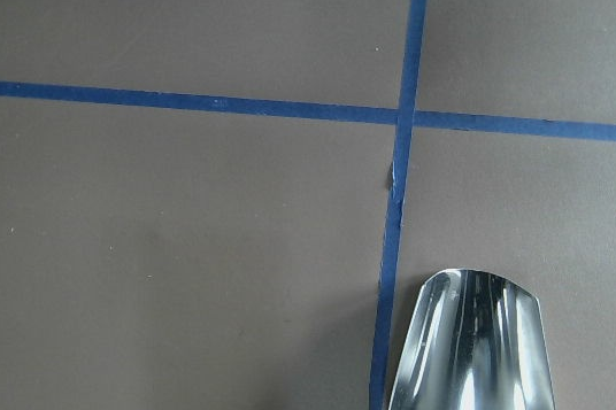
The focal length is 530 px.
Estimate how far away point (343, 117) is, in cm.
34.3
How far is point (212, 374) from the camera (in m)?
0.359
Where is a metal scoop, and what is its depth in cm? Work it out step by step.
Position in the image: (472, 408)
Endpoints: (390, 400), (553, 400)
Size in pixels = 553 − 390 = 163 px
Actual size ≈ 9.7 cm
Depth = focal length × actual size ÷ size in pixels = 530 × 9.7 ÷ 163 = 31.5 cm
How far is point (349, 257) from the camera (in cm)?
34.7
